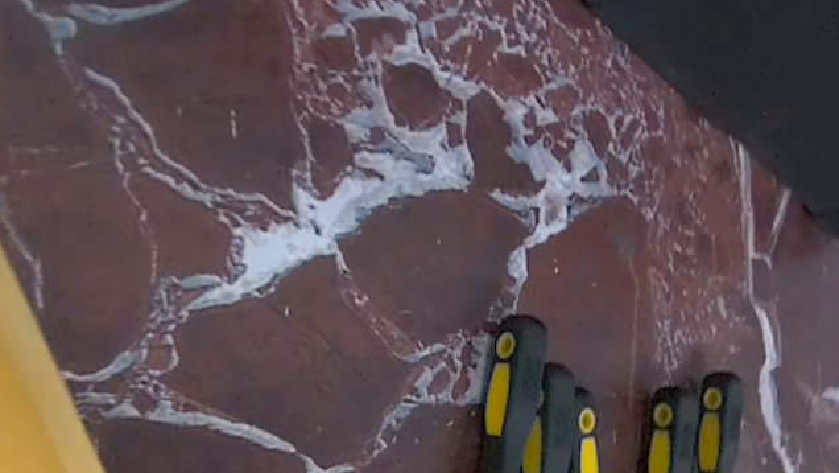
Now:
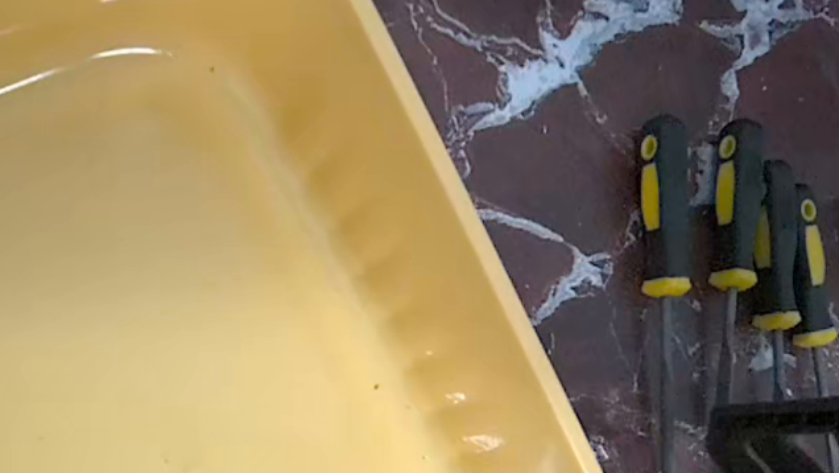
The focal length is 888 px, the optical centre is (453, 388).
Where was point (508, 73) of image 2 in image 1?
[246, 238]
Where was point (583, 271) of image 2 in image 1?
out of view
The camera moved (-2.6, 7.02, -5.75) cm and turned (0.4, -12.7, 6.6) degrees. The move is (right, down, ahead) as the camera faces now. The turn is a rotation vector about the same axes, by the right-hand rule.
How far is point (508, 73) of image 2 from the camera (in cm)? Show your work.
Same point in image 1: (246, 238)
Lens distortion: small, but non-square pixels can throw off triangulation
Depth by eye: about 31.3 cm
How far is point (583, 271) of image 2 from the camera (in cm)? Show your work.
Same point in image 1: out of view, so can't triangulate
Depth by eye: about 32.2 cm
